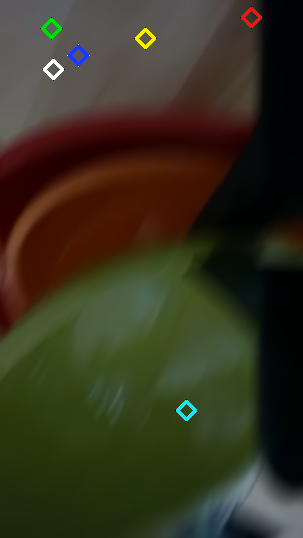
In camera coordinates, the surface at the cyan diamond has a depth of 0.14m.
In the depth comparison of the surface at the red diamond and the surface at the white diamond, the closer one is the surface at the red diamond.
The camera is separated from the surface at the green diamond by 0.16m.
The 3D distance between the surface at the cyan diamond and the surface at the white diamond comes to 0.22m.
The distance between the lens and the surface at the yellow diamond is 0.15m.
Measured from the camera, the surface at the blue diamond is 0.16m away.
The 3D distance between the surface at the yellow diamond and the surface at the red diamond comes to 0.06m.
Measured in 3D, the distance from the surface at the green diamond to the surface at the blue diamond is 0.02m.
